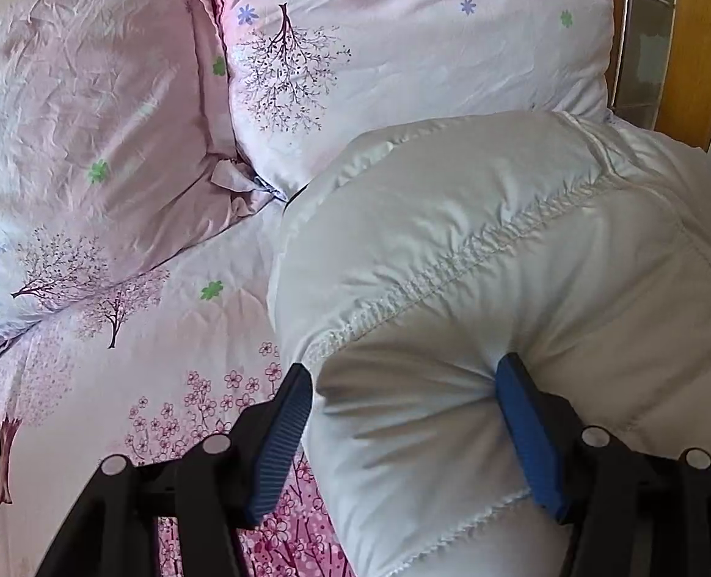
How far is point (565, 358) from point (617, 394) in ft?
0.075

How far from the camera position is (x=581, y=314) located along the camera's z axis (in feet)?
0.367

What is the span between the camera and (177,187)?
350 millimetres

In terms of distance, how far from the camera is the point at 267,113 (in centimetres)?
34.7

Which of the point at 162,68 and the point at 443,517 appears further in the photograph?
the point at 162,68

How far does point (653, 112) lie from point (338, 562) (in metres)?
1.842

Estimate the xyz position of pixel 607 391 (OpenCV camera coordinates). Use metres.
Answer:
(0.080, 0.034, 0.098)

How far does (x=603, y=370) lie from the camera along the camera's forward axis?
10.2 centimetres

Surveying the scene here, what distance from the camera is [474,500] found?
8.5cm

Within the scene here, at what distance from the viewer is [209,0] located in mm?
301

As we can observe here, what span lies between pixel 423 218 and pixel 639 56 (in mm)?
1556

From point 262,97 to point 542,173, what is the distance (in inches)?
12.22

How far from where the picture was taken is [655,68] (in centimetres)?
95.4

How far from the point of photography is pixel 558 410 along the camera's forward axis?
0.080 metres

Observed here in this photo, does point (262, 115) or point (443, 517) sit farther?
point (262, 115)

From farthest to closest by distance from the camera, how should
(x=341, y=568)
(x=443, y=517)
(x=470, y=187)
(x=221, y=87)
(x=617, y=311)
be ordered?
(x=221, y=87) > (x=341, y=568) > (x=470, y=187) > (x=617, y=311) > (x=443, y=517)

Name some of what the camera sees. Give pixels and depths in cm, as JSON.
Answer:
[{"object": "pink floral bed sheet", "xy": [101, 399], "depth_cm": 25.4}, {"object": "white quilted puffer coat", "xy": [529, 306], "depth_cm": 11.5}]

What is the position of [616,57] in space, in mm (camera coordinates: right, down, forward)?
(898, -831, 896)
